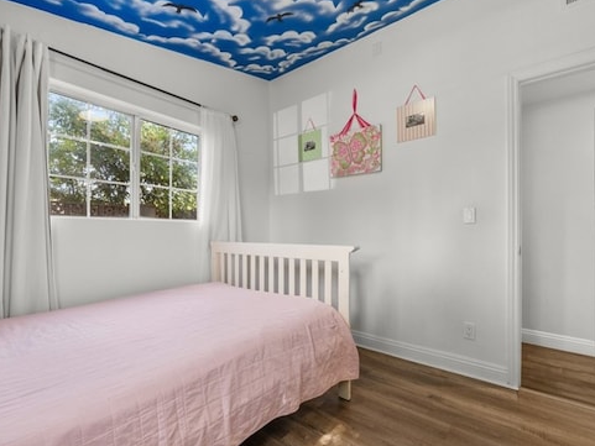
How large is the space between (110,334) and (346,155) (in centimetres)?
198

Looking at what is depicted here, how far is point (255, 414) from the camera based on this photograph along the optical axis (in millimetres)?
1164

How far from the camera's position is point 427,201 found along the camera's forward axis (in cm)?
211

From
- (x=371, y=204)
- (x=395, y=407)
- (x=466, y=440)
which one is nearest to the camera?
(x=466, y=440)

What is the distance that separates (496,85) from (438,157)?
1.69 ft

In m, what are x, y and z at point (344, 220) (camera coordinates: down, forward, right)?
(-0.02, 2.53, 0.40)

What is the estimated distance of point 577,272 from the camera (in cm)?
235

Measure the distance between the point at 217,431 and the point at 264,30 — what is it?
2434mm

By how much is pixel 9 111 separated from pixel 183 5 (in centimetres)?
118

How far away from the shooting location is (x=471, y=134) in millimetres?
1919

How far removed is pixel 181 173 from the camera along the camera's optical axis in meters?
2.57

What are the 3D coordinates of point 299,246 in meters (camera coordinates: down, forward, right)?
(0.15, 1.91, 0.02)

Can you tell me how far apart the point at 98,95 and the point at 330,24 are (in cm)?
169

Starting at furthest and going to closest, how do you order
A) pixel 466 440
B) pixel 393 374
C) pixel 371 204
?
pixel 371 204 > pixel 393 374 > pixel 466 440

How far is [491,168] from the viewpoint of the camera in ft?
6.06

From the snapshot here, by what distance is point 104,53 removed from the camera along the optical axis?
2.14 metres

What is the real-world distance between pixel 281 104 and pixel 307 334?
7.60 feet

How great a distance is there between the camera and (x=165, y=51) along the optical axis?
2421 mm

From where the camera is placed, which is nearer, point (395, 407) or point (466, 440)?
point (466, 440)

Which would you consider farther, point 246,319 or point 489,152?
point 489,152

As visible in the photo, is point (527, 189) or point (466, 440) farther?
point (527, 189)

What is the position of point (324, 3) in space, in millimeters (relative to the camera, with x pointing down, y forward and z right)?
(-1415, 1960, 178)

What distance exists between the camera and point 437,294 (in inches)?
81.1
